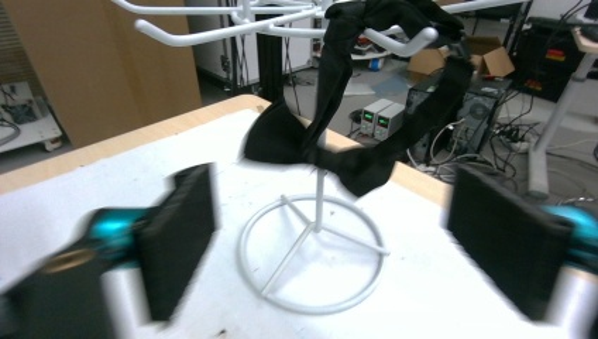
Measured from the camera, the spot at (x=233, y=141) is 45.1 centimetres away.
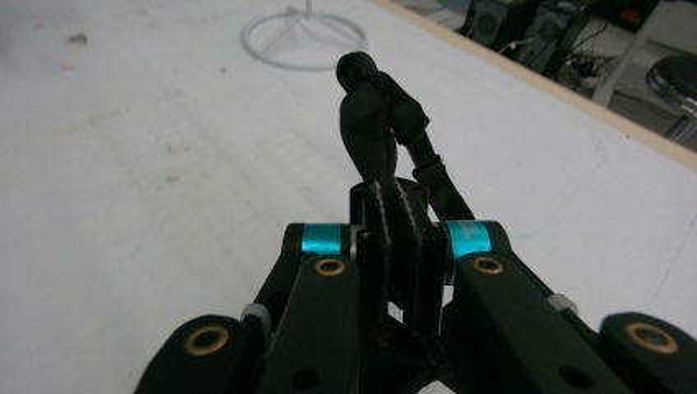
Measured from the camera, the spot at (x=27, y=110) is 28.0 centimetres away.
